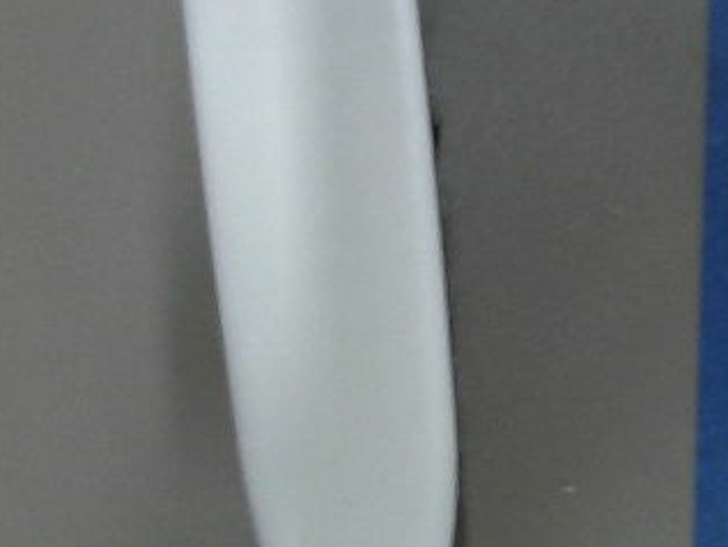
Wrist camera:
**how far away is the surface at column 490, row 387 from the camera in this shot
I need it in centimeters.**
The depth is 23.2 cm.

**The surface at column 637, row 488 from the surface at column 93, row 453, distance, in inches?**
~4.8 in

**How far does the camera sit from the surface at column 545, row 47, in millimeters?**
Its depth is about 227 mm.

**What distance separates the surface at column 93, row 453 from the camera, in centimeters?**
Approximately 24.4 cm.

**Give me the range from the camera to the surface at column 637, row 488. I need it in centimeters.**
22.8 cm from the camera.

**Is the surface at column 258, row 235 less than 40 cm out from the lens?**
Yes.

